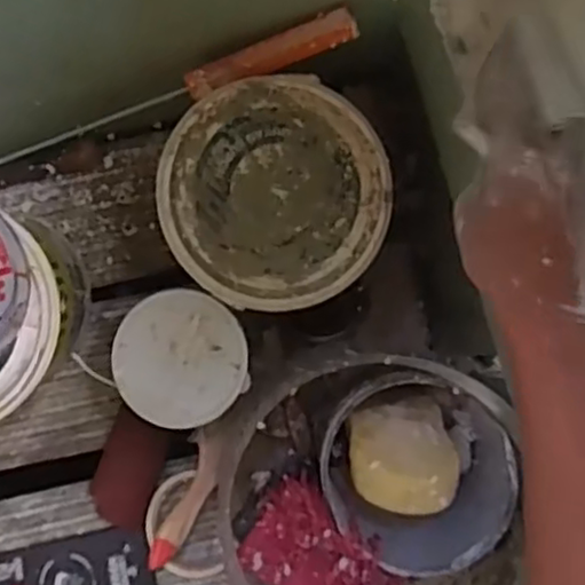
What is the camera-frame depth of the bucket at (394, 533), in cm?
62.0
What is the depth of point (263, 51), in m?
0.596
